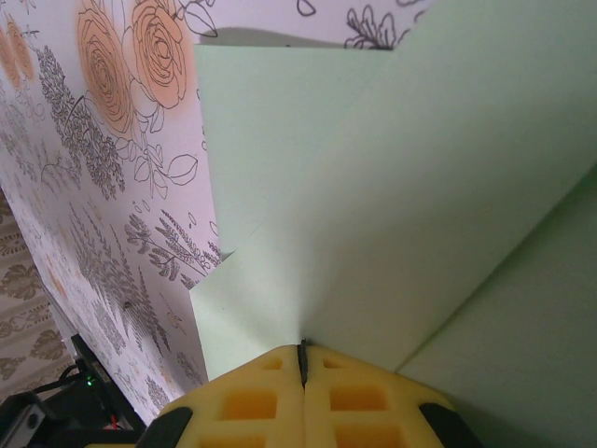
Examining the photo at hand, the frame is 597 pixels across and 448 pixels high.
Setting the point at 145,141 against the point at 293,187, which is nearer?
the point at 293,187

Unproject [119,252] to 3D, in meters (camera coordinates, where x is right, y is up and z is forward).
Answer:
(-0.094, -0.015, 0.187)

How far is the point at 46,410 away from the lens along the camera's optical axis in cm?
17.1

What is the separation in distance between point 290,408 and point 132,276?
0.492ft

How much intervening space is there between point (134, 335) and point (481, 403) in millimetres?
227

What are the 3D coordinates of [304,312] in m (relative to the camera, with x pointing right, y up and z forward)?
(0.001, -0.022, 0.090)

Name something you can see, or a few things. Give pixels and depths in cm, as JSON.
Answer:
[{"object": "paper", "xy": [420, 187], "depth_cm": 5.6}]

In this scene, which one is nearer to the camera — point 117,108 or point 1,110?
point 117,108

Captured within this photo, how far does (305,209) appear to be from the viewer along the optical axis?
77 millimetres

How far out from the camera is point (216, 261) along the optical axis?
112mm

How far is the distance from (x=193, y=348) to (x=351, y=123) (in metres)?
0.13

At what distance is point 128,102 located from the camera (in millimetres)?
116

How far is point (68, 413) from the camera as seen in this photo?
0.38 meters

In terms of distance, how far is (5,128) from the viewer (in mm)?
304

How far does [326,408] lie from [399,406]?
0.01 metres

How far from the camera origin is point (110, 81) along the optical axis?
12.0 cm

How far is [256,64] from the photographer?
7.0 centimetres

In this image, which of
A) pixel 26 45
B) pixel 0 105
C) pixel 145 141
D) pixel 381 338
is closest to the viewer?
pixel 381 338
